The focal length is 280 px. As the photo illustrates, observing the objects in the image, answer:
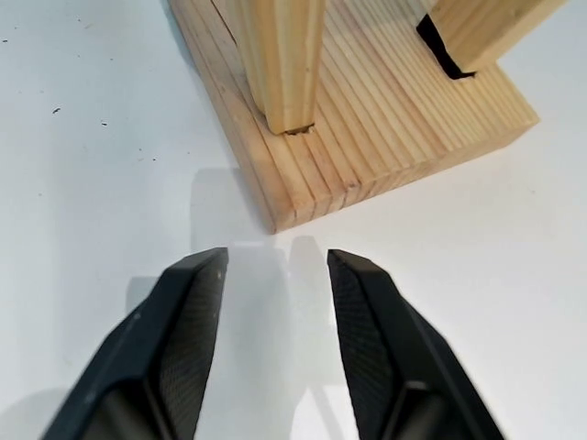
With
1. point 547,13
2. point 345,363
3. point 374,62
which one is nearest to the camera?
point 345,363

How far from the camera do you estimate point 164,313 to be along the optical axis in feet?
0.199

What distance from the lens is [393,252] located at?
12.9cm

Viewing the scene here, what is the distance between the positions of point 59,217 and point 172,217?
0.049m

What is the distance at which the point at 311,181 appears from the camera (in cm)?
11.8

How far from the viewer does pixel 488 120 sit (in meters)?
0.140

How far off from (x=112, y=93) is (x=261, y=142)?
0.089 meters

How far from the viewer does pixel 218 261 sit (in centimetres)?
8.6

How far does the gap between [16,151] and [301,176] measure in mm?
137

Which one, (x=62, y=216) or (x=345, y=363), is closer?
(x=345, y=363)

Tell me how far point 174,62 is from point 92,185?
0.266 feet

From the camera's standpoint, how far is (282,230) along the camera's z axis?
0.129 metres

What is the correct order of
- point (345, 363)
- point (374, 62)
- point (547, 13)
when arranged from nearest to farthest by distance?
point (345, 363)
point (547, 13)
point (374, 62)

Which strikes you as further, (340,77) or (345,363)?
(340,77)

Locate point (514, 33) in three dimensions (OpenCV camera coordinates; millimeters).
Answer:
(97, -88, 119)

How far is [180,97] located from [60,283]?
0.105 meters

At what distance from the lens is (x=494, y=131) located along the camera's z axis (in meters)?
0.138

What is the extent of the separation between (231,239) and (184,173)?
40 millimetres

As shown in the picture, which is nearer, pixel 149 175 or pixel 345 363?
pixel 345 363

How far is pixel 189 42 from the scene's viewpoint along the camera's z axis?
141mm

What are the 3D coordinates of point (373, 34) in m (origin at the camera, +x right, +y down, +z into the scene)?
(0.046, -0.110, 0.152)

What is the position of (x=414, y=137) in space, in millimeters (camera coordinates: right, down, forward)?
(59, -47, 132)

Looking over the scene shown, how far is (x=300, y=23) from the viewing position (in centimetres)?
8.0
